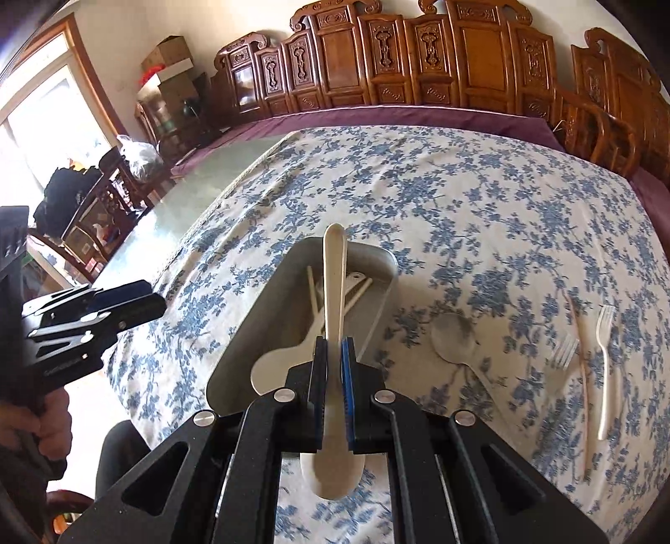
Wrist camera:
Point x=388, y=419: more than 92mm from the lens or not?
Answer: no
depth from camera for point x=171, y=247
I need it in millimeters. Number only.
Answer: 479
Distance of point x=374, y=446 from the lens? I need it in millimeters. Number only.
Answer: 64
Which has the larger depth value, point x=261, y=123 or point x=371, y=164?
Answer: point x=261, y=123
farther from camera: point x=310, y=108 than point x=188, y=352?
Answer: yes
